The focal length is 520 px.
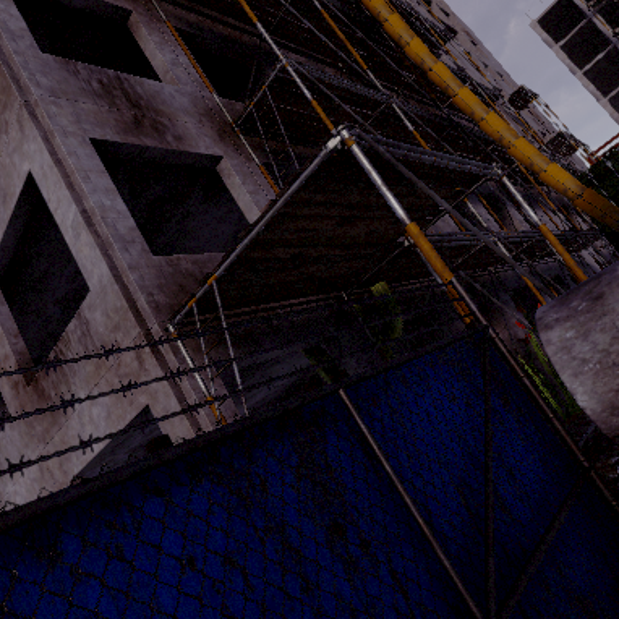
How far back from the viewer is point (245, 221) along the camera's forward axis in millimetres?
13674

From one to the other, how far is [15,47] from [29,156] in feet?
5.77

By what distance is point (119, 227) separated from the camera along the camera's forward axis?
6.87 meters

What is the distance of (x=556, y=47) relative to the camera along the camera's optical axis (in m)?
64.3

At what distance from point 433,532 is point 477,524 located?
37 cm

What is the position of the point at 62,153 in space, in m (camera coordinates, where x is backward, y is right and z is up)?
(-7.05, -3.48, 2.18)

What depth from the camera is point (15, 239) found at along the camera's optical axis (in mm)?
8350

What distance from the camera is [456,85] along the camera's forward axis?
1459 centimetres

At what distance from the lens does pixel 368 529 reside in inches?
78.4

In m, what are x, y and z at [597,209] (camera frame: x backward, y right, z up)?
(-13.11, 6.31, 2.15)

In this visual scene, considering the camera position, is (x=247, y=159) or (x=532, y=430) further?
(x=247, y=159)

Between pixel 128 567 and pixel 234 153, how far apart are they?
977cm

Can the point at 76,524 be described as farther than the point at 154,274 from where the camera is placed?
No

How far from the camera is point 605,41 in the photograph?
2773 inches

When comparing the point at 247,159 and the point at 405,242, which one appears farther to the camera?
the point at 247,159

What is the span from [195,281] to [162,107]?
4.03m

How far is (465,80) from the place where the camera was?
2349 centimetres

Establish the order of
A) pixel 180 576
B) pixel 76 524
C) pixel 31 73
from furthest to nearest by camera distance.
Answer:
pixel 31 73 > pixel 180 576 > pixel 76 524

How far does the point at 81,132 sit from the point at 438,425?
701cm

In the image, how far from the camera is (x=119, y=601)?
1212 millimetres

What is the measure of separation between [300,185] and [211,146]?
5.57 metres

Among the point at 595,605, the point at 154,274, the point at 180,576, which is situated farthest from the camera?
the point at 154,274

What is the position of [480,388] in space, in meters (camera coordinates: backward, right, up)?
(-3.38, 1.03, -0.50)
